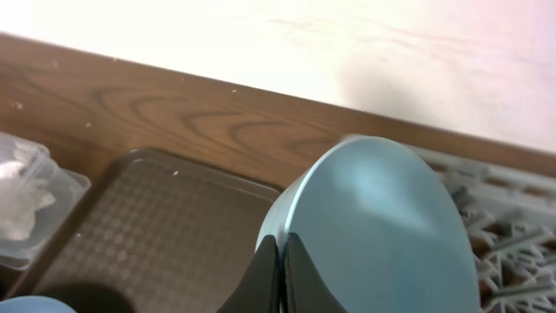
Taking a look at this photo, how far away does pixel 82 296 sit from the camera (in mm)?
345

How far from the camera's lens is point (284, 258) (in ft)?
0.261

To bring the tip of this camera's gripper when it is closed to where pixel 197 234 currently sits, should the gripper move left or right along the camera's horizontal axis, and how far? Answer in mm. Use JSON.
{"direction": "left", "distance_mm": 106}

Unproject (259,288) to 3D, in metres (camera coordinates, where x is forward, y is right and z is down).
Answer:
(0.064, -0.004, 0.030)

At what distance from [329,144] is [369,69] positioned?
0.128 metres

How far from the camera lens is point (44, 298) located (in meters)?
0.304

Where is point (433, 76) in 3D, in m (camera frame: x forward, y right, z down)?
(0.391, 0.221, -0.110)

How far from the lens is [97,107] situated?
20.56 inches

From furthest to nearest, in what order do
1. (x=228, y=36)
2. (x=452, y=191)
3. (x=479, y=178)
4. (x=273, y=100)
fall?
(x=273, y=100) > (x=228, y=36) > (x=452, y=191) > (x=479, y=178)

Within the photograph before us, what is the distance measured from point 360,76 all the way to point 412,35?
0.094 meters

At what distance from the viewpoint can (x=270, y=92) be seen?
1.722 ft

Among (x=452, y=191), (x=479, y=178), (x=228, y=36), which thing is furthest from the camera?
(x=228, y=36)

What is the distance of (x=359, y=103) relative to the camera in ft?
1.570

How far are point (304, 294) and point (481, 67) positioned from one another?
420mm

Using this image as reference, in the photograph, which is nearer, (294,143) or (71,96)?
(294,143)

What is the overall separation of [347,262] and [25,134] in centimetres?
60.4

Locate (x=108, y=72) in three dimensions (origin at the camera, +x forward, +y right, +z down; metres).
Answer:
(0.575, -0.344, -0.169)

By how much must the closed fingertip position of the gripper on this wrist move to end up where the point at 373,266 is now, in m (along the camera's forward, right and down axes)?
(0.042, 0.048, 0.020)

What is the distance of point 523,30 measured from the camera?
0.311 meters

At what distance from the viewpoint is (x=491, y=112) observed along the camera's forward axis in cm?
40.5

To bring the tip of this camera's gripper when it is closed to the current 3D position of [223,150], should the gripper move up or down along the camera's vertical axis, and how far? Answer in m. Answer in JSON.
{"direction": "up", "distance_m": 0.042}

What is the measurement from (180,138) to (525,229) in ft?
1.639

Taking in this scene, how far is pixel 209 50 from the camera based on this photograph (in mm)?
495

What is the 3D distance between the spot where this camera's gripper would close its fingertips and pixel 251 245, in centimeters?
29.2

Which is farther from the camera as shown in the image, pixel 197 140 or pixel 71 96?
pixel 71 96

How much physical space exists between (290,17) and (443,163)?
0.275 meters
